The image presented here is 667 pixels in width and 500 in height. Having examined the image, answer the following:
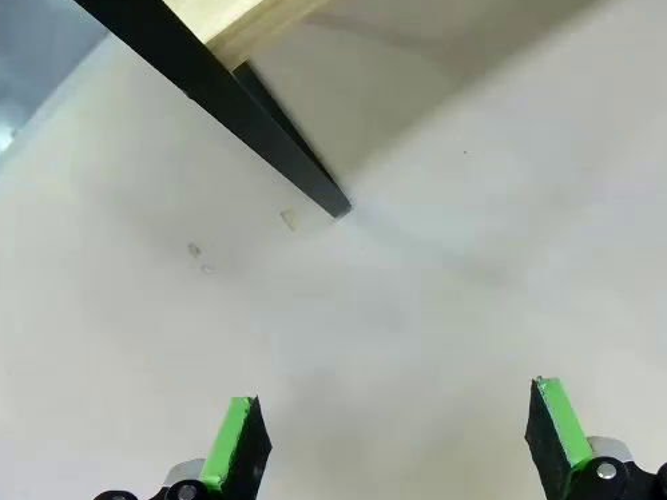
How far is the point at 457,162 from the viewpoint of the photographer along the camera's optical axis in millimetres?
243

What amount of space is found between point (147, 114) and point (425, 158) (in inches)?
7.21

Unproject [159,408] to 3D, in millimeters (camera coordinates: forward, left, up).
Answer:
(267, 104, -94)

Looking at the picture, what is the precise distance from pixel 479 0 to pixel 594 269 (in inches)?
6.62

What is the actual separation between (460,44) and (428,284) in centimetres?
13.6

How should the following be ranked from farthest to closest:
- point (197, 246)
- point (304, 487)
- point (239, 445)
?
point (197, 246) > point (304, 487) > point (239, 445)

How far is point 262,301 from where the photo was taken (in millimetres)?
259

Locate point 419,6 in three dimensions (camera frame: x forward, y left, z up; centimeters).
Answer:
(26.1, -4.9, 14.6)

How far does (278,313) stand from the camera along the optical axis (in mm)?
256

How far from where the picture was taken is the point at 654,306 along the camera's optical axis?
0.683 ft

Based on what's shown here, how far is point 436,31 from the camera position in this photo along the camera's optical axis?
25.7cm

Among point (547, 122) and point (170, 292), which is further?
point (170, 292)

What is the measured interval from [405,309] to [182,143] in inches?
6.60

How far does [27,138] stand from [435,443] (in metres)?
1.837

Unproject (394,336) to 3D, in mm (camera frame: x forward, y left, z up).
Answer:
(240, -31, -43)

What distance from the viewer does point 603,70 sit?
23.0 cm

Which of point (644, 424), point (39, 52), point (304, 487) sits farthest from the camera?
point (39, 52)

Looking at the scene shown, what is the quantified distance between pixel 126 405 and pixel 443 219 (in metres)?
0.218

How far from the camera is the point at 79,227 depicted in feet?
0.981

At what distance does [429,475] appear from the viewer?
0.739 ft

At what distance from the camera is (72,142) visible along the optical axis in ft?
1.025

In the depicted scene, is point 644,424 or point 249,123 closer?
point 249,123

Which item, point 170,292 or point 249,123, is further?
point 170,292
